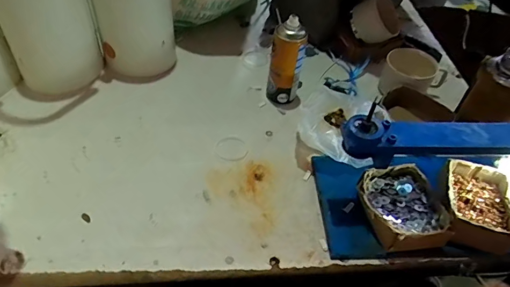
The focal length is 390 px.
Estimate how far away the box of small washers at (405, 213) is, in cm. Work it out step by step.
Edge pixels: (364, 213), (449, 213)
True size ≈ 13.5 cm
Size in pixels = 449 - 364 = 85 px
Depth = focal length * true size / size in pixels = 390 * 13.5 / 85 = 61.9 cm
